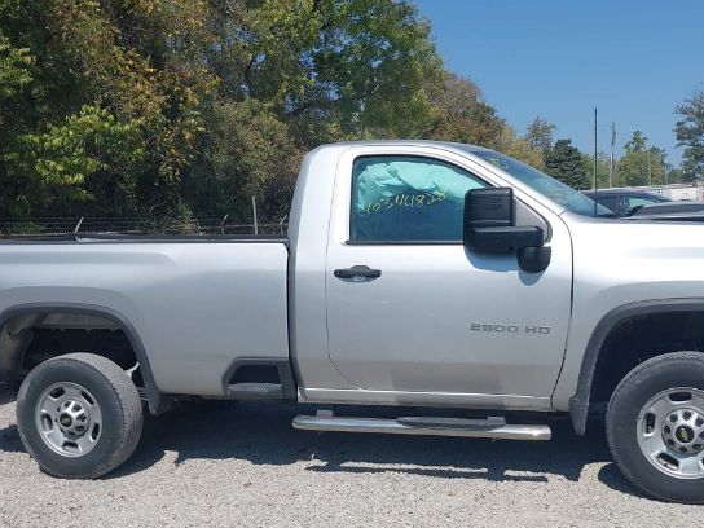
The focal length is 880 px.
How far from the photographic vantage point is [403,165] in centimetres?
544

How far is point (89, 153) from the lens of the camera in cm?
1473

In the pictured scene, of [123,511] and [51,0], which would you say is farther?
[51,0]

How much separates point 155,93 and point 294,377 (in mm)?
11981

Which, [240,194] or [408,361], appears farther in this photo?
[240,194]

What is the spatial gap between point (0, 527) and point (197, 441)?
1.82 meters

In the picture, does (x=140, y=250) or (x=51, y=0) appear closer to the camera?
(x=140, y=250)

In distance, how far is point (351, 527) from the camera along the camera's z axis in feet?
15.5

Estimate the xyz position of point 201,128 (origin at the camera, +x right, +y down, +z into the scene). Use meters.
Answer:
(-2.88, -2.58, 17.24)

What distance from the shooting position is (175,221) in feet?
60.4

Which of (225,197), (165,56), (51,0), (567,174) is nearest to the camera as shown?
(51,0)

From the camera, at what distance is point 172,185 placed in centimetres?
1941

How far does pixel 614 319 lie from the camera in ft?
15.9

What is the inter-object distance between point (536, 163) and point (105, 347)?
54758 mm

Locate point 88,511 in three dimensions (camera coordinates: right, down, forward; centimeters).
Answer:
(-153, 144, 511)

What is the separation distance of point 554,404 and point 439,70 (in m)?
31.6

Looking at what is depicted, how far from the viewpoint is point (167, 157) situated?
1735cm

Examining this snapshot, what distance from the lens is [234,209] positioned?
2131 centimetres

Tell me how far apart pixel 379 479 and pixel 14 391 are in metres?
2.55

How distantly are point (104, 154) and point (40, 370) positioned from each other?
32.2 ft

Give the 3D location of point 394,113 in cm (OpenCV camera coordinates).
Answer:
(137, -485, 2876)

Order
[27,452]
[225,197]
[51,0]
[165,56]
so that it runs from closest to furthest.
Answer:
[27,452] → [51,0] → [165,56] → [225,197]

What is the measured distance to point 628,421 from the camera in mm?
4864
